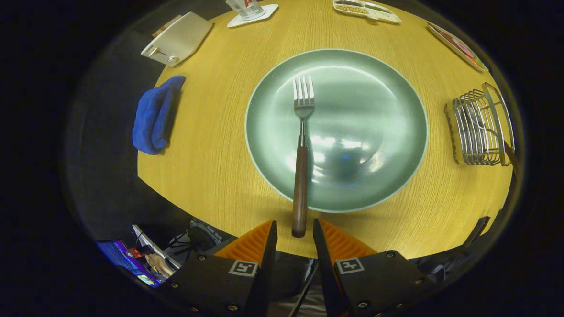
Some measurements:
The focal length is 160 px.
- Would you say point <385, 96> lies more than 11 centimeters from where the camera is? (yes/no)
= Yes
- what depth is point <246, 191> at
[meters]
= 0.225
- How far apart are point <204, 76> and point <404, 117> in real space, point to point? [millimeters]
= 383
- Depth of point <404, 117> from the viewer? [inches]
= 5.6
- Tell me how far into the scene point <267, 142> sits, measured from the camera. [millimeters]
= 199
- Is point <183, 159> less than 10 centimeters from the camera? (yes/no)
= No
